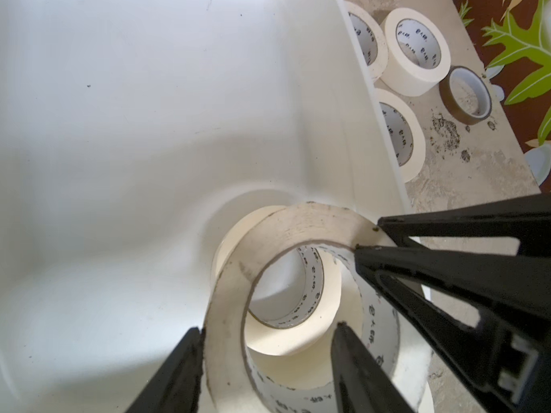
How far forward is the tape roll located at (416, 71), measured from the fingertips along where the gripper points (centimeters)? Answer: about 33.4 centimeters
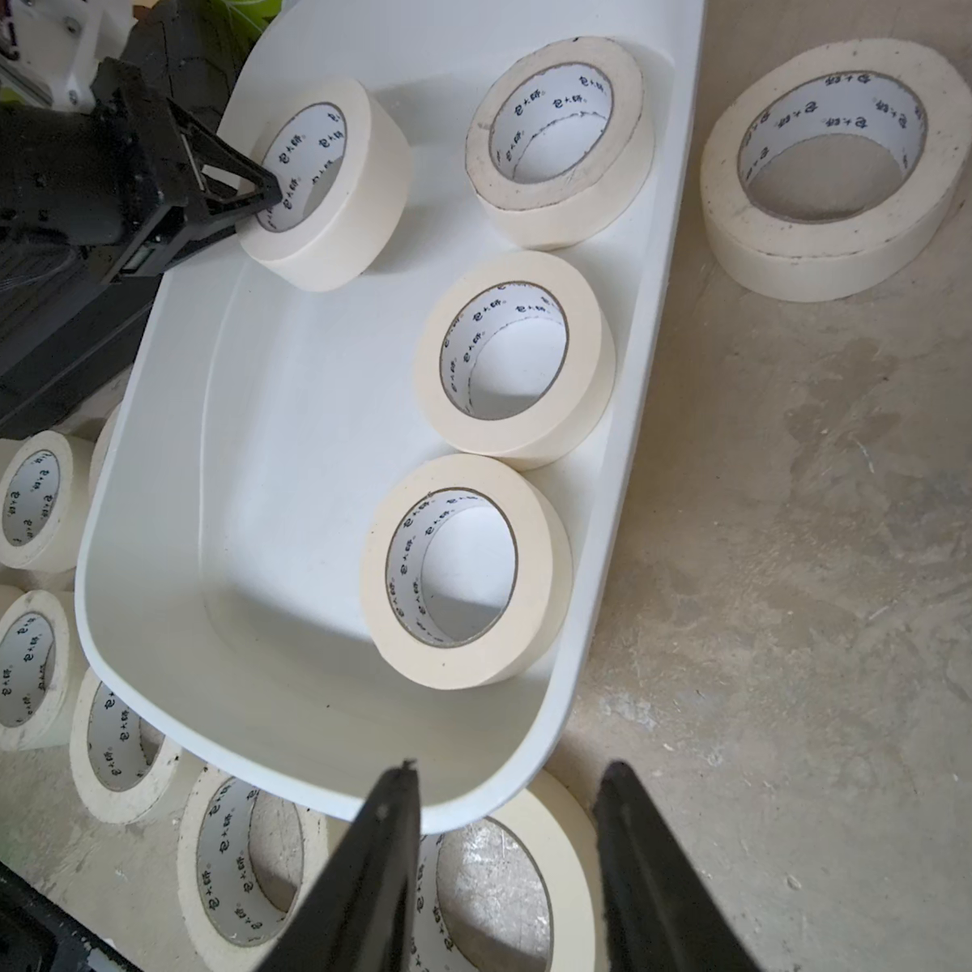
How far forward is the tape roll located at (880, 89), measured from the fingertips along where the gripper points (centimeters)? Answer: about 26.4 centimeters
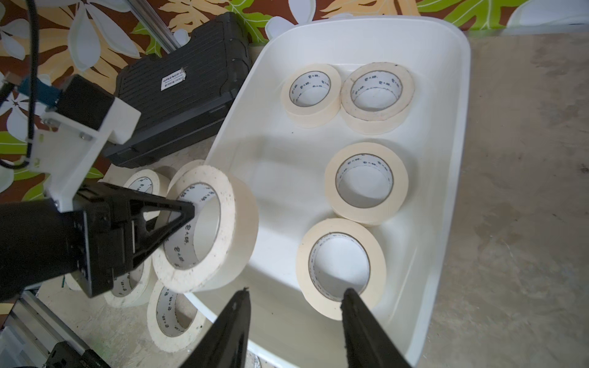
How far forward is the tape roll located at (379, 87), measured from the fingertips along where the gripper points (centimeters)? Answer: about 36.1 centimeters
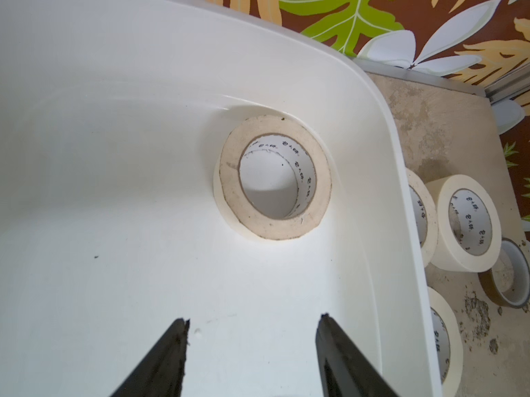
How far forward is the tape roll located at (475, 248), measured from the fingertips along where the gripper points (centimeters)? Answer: about 18.3 centimeters
